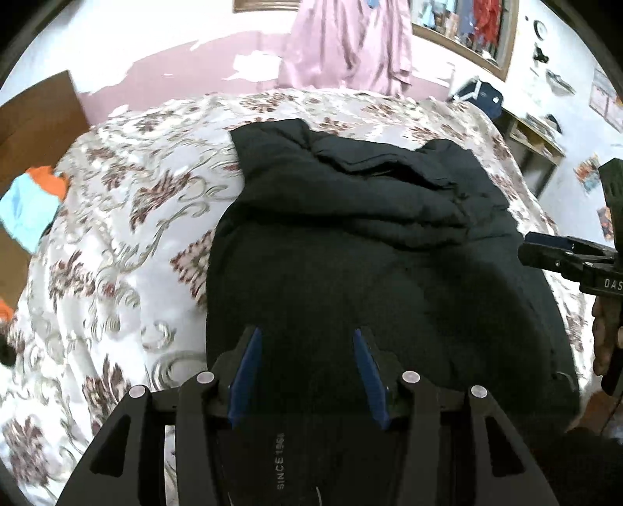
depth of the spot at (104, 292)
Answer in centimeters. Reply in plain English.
In camera coordinates, the spot at (104, 292) has a depth of 27.1 centimeters.
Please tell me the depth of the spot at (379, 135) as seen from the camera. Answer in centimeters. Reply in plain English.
From the viewpoint of this photo, the spot at (379, 135) is 52.4 centimeters away.
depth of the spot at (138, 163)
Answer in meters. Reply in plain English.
From the lens, the spot at (138, 163) is about 0.502 meters away.
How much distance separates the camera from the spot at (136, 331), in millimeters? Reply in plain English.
The spot at (136, 331) is at a depth of 203 millimeters.
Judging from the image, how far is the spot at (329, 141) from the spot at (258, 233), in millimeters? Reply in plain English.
Between the spot at (329, 141) and the spot at (258, 233), the distance is 216 millimeters.
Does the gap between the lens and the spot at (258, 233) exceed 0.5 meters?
no
